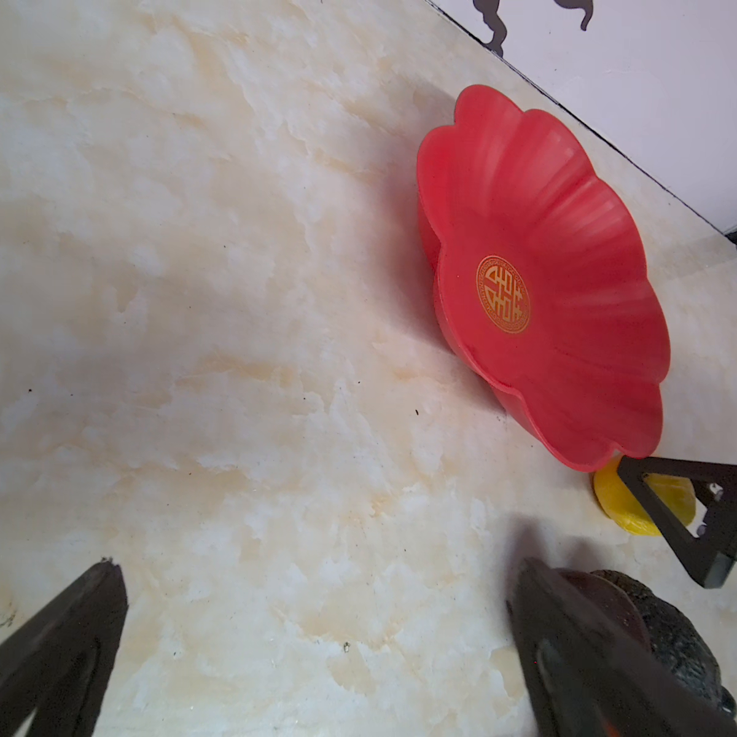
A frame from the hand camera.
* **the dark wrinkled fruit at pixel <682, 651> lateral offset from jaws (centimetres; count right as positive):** 20.6
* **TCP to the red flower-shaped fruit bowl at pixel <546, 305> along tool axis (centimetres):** 25.5
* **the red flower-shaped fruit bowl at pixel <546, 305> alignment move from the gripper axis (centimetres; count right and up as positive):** 19.2, -3.1
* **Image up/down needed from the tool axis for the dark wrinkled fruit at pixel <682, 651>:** down
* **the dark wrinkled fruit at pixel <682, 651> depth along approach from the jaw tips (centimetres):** 7.3
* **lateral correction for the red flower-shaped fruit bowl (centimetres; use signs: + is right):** 19.2
